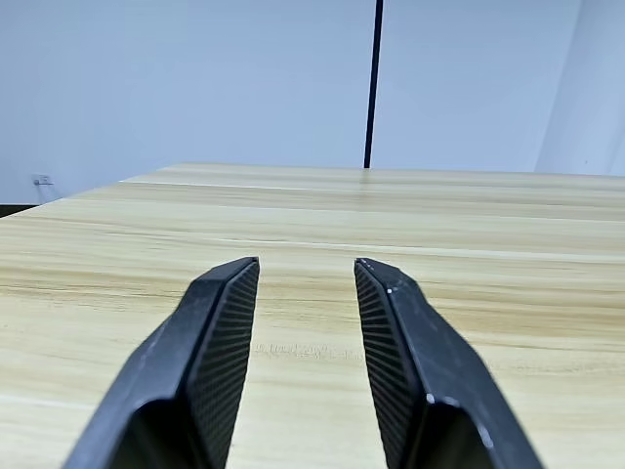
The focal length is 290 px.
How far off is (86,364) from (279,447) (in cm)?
11.0

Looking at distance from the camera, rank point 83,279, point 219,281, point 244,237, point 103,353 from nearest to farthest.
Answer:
point 219,281 → point 103,353 → point 83,279 → point 244,237

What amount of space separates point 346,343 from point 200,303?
11.8 cm

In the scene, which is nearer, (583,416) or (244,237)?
(583,416)

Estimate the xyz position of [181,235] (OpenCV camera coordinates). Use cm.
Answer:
(-14.2, -1.5, 31.5)

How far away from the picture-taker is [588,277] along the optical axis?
0.832 feet

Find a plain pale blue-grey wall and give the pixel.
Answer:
(196, 79)

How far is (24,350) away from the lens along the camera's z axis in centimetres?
15.7

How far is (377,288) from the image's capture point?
7.7cm

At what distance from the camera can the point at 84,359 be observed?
15.4 cm

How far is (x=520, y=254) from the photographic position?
29.5 cm

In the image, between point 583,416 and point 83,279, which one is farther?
point 83,279

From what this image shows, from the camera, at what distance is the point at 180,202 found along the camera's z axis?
433 millimetres

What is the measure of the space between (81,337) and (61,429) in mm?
64

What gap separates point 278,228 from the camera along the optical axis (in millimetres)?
347

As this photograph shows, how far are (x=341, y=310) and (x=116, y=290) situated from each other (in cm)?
16.3

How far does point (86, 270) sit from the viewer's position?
0.240 meters

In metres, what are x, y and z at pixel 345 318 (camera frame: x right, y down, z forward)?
(0.020, 0.044, 0.192)
